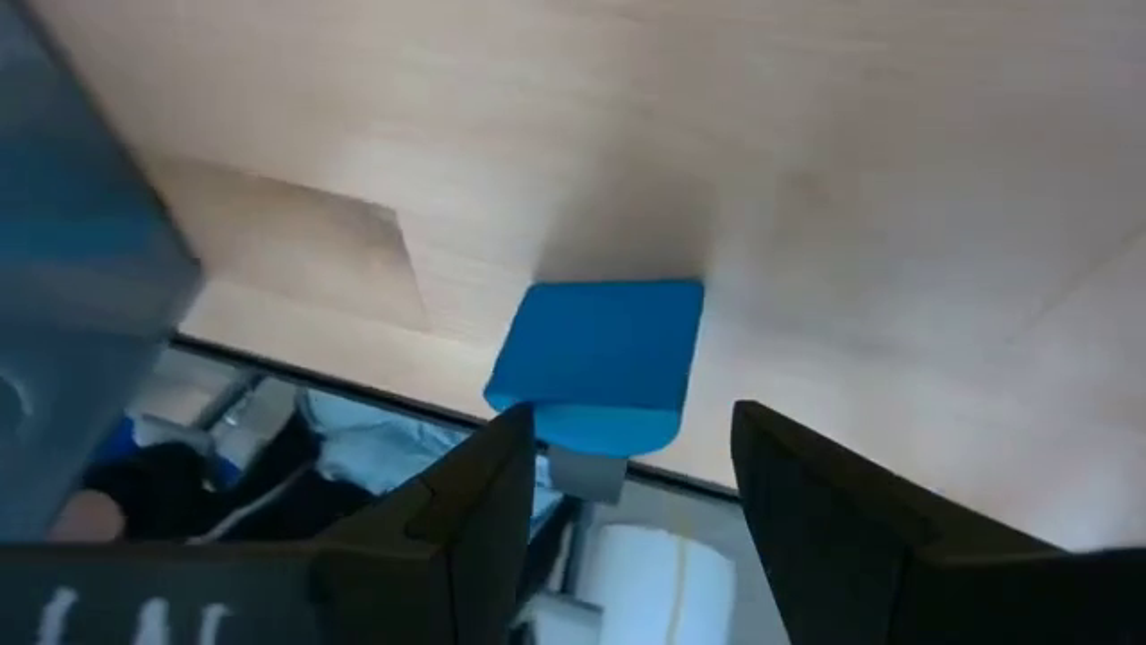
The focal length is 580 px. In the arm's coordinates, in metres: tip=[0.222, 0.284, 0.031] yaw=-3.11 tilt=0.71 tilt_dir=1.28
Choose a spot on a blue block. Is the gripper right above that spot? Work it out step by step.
Blue block: pixel (600, 361)
Where the gripper would land: (630, 422)
Offset right in the image: about -0.009 m
Offset up in the image: about 0.009 m
Image right, in the arm's axes = (cos(yaw), sin(yaw)) = (cos(-3.11), sin(-3.11)) = (-1.000, -0.032)
Image up, in the arm's axes = (-sin(yaw), cos(yaw)) = (0.032, -1.000)
Move = offset right * image right + offset up * image up = -0.009 * (-1.000, -0.032) + 0.009 * (0.032, -1.000) = (0.009, -0.009) m
Goal = tip + move = (0.222, 0.284) + (0.009, -0.009) = (0.231, 0.275) m
Length of the move = sqrt(0.009^2 + (-0.009)^2) = 0.013 m
Lined up (within 0.02 m)? 0.013 < 0.02, so yes
